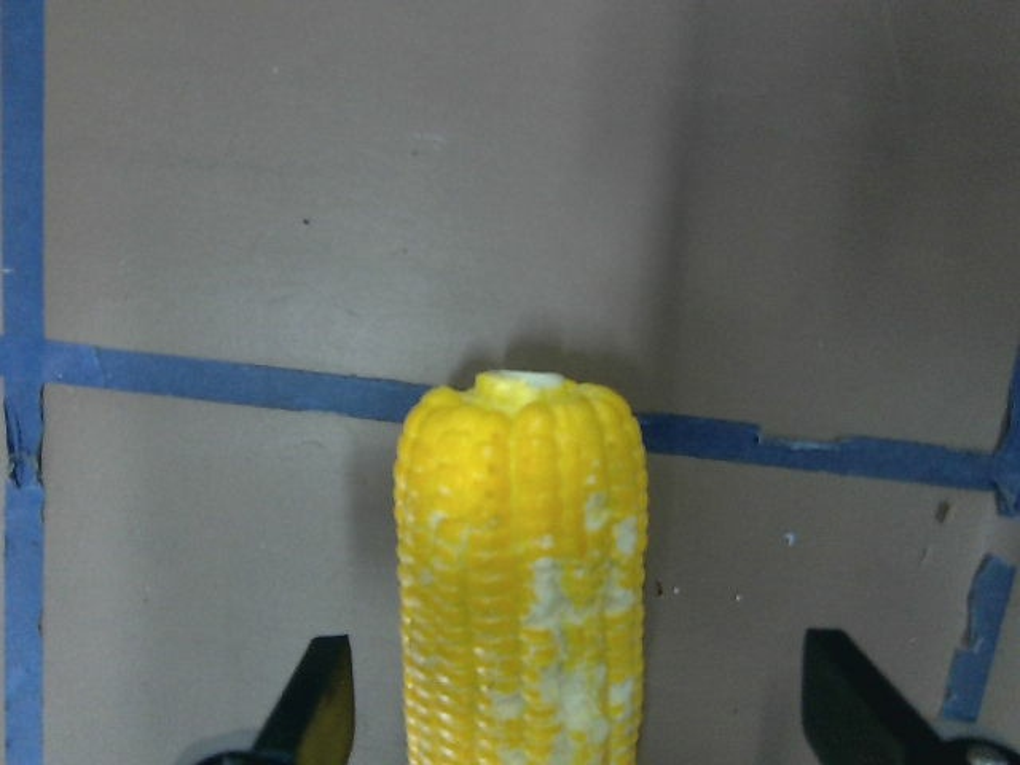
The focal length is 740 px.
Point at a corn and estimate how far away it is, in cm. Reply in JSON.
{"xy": [521, 478], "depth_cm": 12.8}
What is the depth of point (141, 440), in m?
0.178
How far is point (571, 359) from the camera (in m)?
0.173
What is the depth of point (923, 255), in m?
0.167
